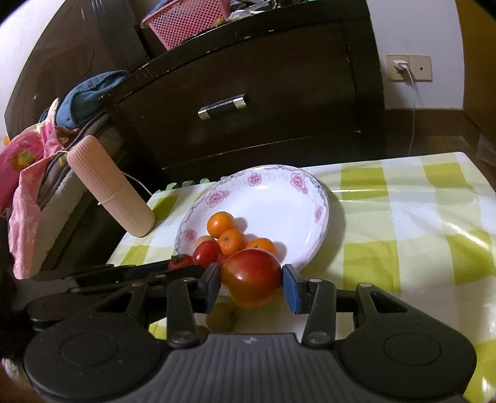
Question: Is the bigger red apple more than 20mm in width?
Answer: Yes.

